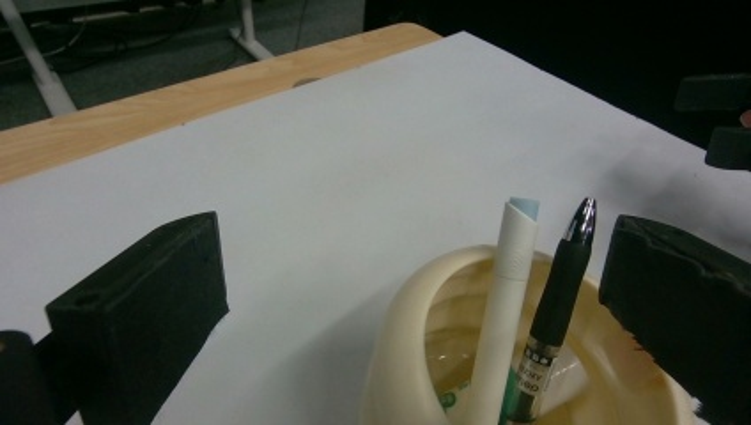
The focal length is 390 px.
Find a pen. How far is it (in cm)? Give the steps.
Location: (553, 312)
Edges: (537, 308), (568, 318)
Size in pixels = sqrt((568 - 537)**2 + (318 - 308)**2) = 33 px
Real size ~ 1.1 cm
Depth = focal length * real size / size in pixels = 390 * 1.1 / 33 = 13.0 cm
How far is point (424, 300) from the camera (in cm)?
13.0
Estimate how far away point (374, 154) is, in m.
0.333
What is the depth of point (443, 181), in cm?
32.0
